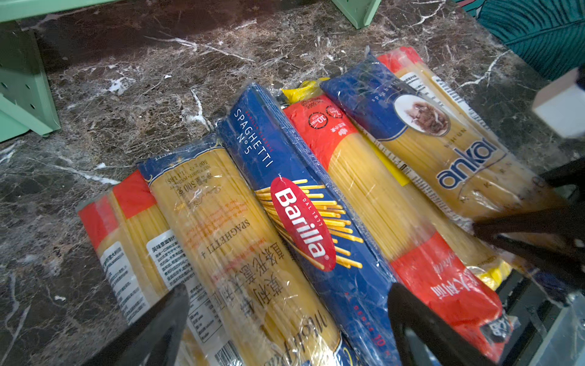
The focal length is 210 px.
If this photo were flipped left to right, would the Ankara pack seen at 443,152 appear to the right or left of the yellow blue-ended pack seen at 241,253?

left

The arm nudges the Ankara pack seen at 443,152 directly toward the yellow blue-ended pack seen at 241,253. In which image direction does the Ankara pack seen at 443,152 move, right or left?

left

